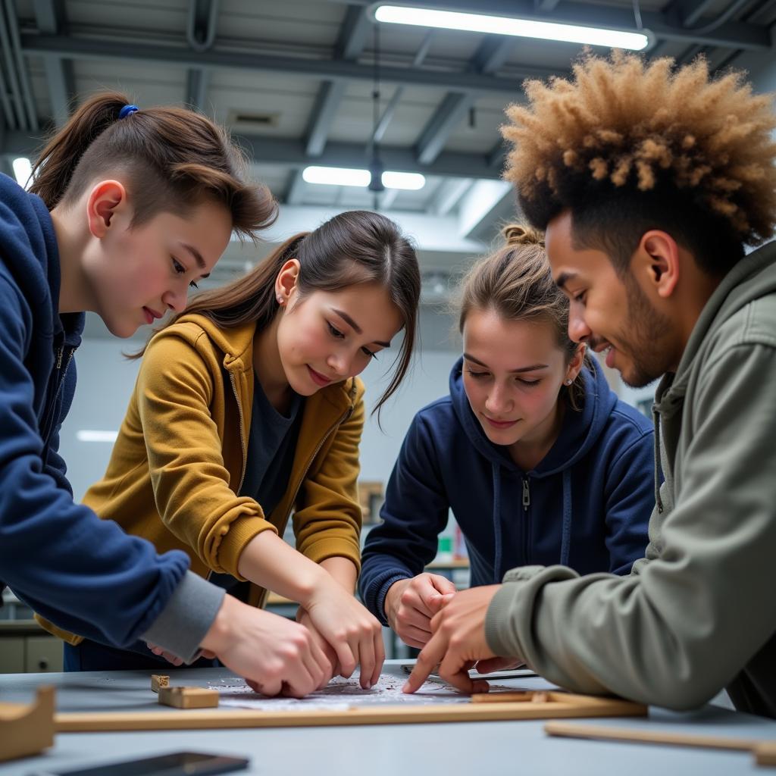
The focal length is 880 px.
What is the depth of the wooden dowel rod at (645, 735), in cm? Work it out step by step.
Edge pixels: (543, 728), (757, 746)
True size ~ 20.0 cm
Size in pixels = sqrt((757 - 543)**2 + (746 - 728)**2) = 215 px
Depth = focal length * true size / size in pixels = 880 * 20.0 / 215 = 81.9 cm
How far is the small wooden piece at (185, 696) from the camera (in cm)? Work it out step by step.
Edge pixels: (157, 698), (219, 698)
True size ~ 6.9 cm
Size in pixels = 219 - 157 = 62 px
Depth = focal length * true size / size in pixels = 880 * 6.9 / 62 = 97.9 cm
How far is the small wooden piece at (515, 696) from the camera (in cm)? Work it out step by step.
Edge pixels: (471, 697), (549, 696)
True size ~ 9.2 cm
Size in pixels = sqrt((549 - 471)**2 + (697 - 696)**2) = 78 px
Depth = focal length * true size / size in pixels = 880 * 9.2 / 78 = 103.8 cm
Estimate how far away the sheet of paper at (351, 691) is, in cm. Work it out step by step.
Edge pixels: (219, 696), (453, 689)
True size ~ 30.2 cm
Size in pixels = sqrt((453 - 219)**2 + (696 - 689)**2) = 234 px
Depth = focal length * true size / size in pixels = 880 * 30.2 / 234 = 113.6 cm
